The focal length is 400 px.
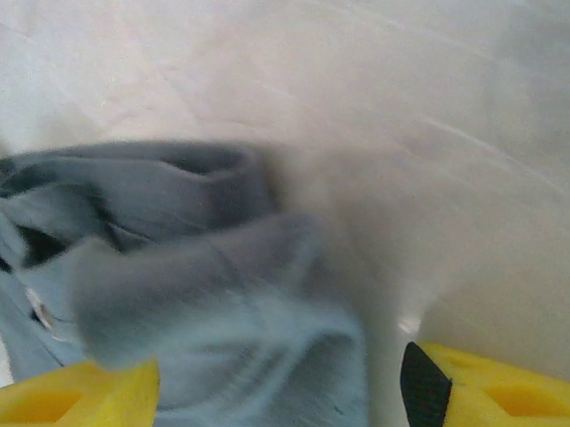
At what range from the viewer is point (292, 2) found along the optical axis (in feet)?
0.280

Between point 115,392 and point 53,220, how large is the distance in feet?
0.279

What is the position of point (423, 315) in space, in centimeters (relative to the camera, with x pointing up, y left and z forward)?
(-2.4, -3.2, 9.2)

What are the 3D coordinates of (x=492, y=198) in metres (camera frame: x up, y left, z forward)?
(0.003, -0.039, 0.076)

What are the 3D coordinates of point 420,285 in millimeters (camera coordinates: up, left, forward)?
(-16, -30, 90)

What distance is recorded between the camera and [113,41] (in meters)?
0.120

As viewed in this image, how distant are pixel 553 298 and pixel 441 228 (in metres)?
0.024

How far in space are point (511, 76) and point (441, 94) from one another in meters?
0.012

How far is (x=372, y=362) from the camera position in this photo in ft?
0.342

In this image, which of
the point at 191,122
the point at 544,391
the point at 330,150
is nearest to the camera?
the point at 544,391

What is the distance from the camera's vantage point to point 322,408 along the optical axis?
0.100 meters

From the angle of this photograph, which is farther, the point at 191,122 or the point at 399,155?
the point at 191,122

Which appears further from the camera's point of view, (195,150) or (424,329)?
(195,150)

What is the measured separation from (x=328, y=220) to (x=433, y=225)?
0.025 m

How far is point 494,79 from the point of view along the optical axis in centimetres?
7.0

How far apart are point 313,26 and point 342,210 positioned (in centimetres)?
4.1

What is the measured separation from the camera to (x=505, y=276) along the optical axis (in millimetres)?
79

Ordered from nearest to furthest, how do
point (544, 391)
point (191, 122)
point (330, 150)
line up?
point (544, 391) → point (330, 150) → point (191, 122)

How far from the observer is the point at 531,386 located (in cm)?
7.1

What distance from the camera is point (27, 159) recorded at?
0.583ft

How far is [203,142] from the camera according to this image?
0.113 metres
